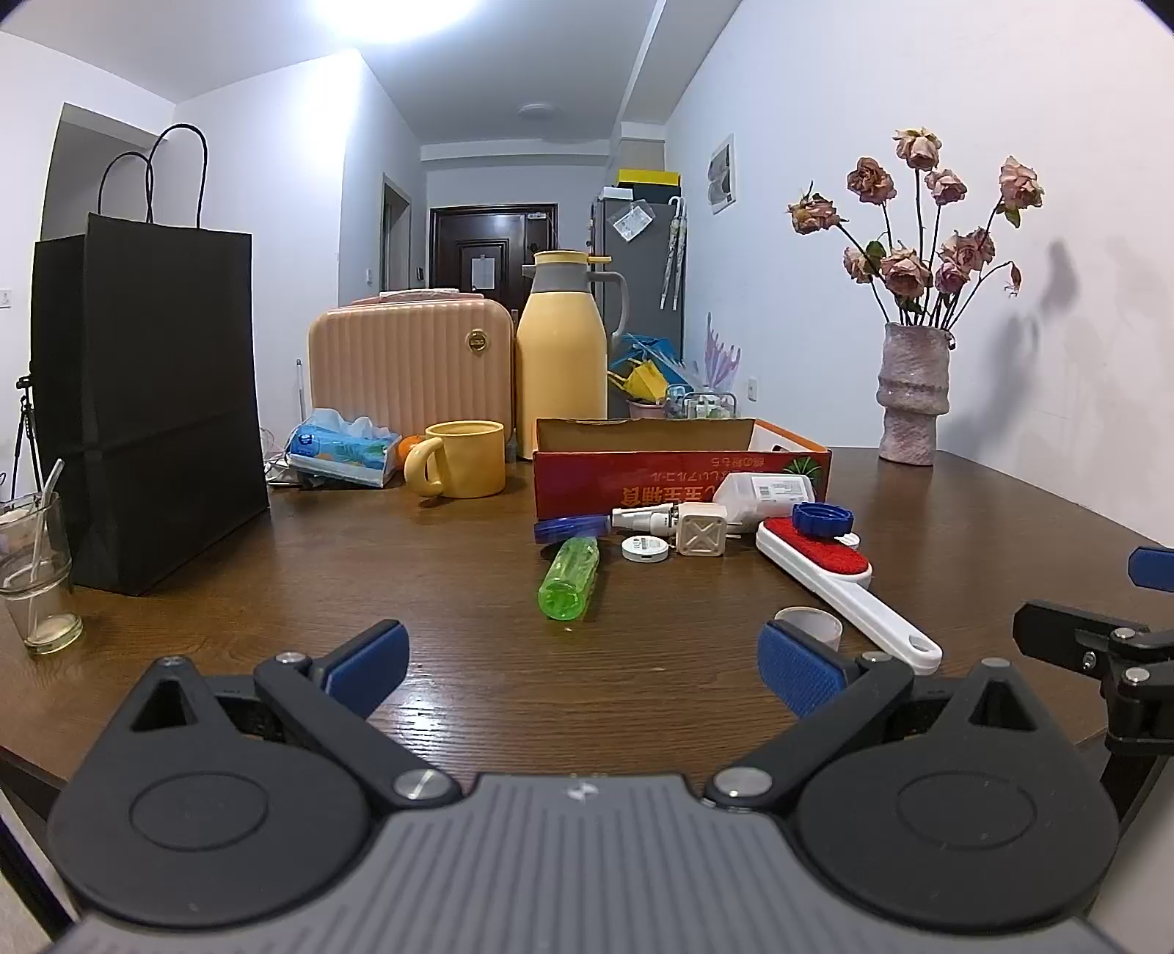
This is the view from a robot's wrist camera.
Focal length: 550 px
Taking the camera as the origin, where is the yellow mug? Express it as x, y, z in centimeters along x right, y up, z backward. (-13.4, 4.7, -61.3)
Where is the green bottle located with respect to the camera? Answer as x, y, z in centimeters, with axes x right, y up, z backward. (-1.4, -7.0, -36.5)
